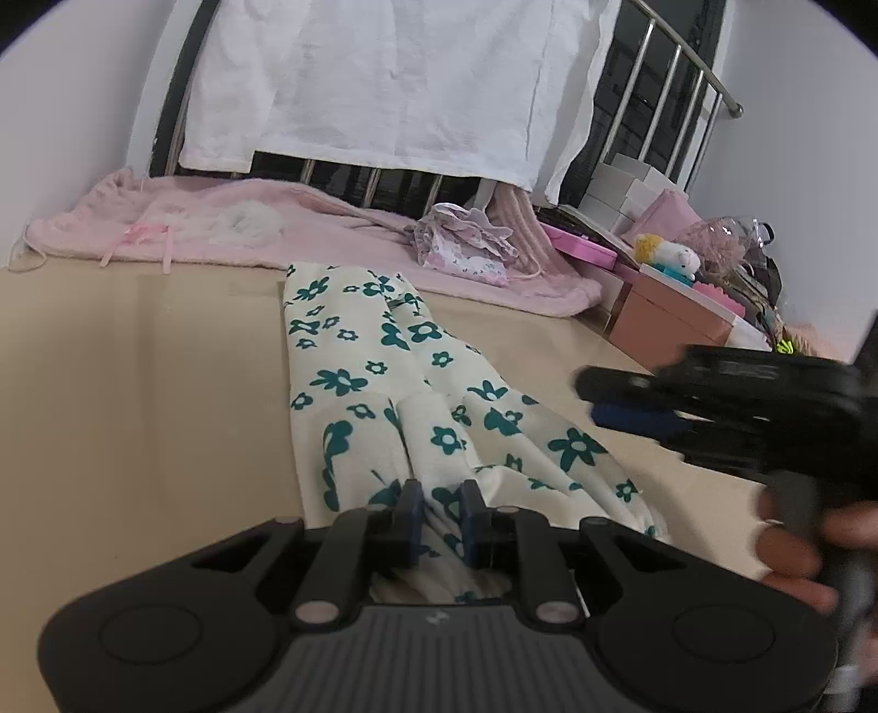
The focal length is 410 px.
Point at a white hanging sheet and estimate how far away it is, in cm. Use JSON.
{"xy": [395, 82], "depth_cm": 55.8}
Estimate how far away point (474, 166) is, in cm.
65.4
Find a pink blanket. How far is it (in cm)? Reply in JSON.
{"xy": [247, 235], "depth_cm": 42.8}
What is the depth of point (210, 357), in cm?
23.9
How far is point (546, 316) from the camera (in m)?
0.626
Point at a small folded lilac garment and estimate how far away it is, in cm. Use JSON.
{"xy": [467, 247], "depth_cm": 62.8}
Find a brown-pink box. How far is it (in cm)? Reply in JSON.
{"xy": [670, 323], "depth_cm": 53.2}
